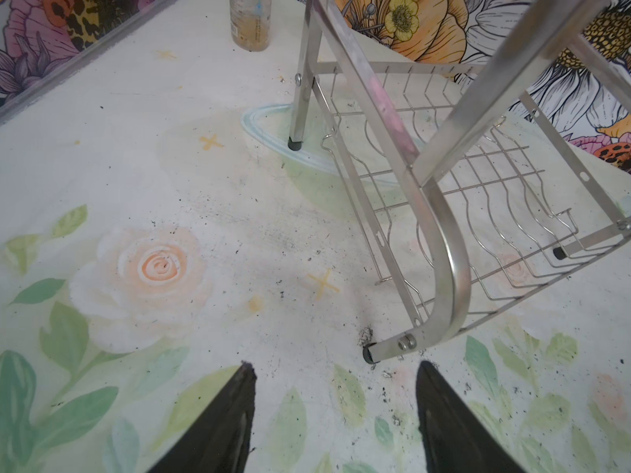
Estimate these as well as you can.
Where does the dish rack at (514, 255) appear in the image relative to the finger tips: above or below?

Above.

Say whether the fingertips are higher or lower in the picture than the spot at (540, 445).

Higher.

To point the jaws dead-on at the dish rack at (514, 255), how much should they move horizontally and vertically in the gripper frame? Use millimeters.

222 mm to the right, 91 mm down.

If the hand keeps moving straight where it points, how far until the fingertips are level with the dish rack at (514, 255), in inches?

8.8 in.

